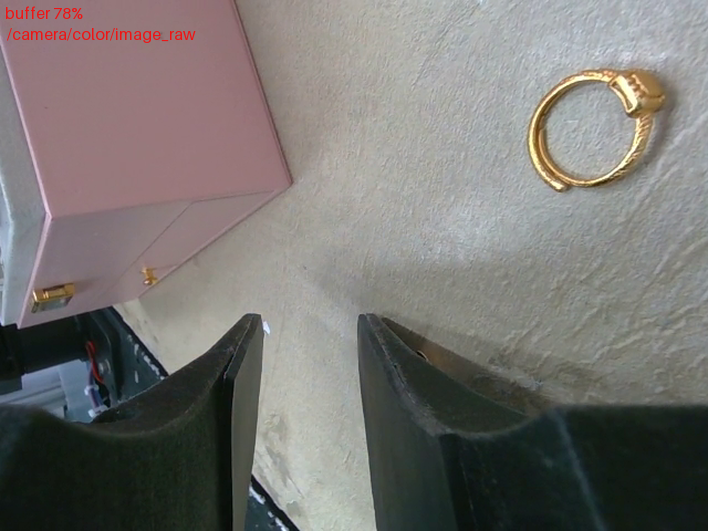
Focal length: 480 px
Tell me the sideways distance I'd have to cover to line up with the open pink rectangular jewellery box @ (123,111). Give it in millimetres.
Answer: Left: 54 millimetres
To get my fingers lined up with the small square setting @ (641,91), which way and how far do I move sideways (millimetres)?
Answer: Right: 55 millimetres
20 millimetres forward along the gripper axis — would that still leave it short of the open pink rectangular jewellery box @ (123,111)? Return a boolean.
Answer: True
